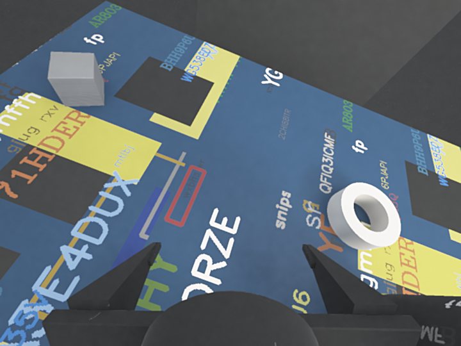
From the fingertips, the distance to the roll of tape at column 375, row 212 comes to 138 mm.
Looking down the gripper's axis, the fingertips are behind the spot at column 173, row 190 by 42 mm.
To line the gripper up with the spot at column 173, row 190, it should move 45 mm to the left and 19 mm up.
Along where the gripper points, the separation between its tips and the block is 61 mm.
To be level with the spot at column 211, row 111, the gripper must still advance 109 mm.
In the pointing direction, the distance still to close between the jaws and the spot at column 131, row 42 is 152 mm.
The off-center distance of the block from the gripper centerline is 116 mm to the left.
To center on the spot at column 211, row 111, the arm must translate left.
